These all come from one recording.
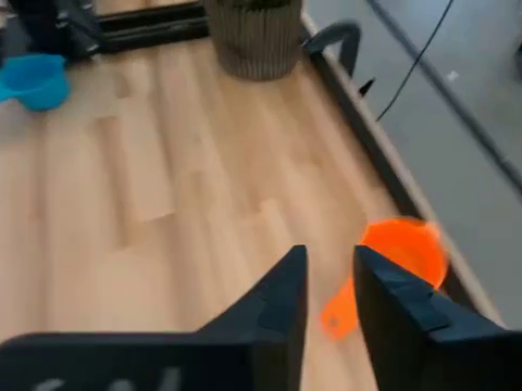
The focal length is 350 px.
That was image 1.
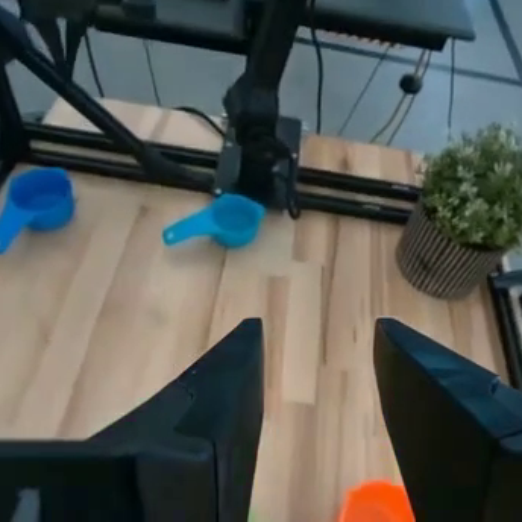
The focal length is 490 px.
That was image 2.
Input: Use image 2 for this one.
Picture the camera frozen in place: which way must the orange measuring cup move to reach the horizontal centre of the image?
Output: left
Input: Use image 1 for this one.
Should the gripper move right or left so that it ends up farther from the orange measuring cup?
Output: left
